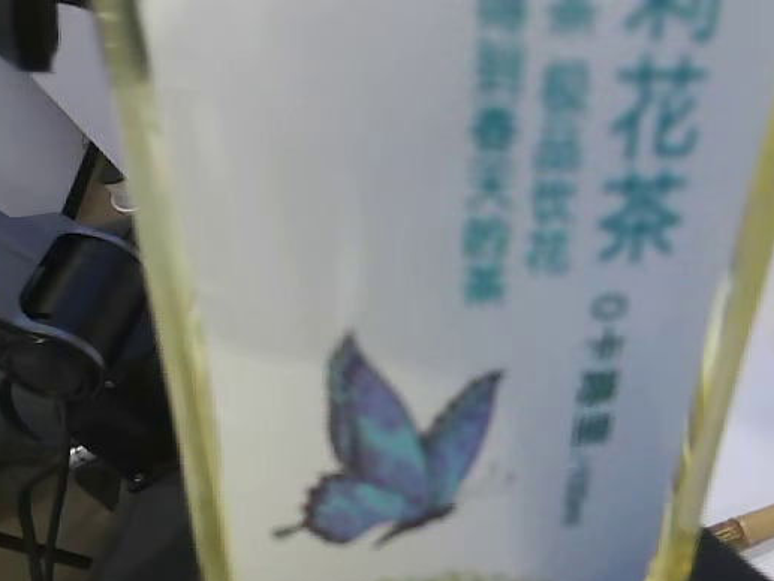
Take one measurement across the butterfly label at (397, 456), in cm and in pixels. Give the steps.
Actual span ≈ 1.1 cm
Opposite edges: (329, 435), (463, 477)
Span in pixels = √((463 - 329)² + (477 - 435)²) = 140 px
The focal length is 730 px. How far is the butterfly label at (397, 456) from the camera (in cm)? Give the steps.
Depth = focal length × actual span / span in pixels = 730 × 1.1 / 140 = 5.7 cm
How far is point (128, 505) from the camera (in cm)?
56.4
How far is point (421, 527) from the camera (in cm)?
6.2
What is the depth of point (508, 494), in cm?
6.1
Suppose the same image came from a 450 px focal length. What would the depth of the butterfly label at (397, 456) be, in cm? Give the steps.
Depth = focal length × actual span / span in pixels = 450 × 1.1 / 140 = 3.5 cm
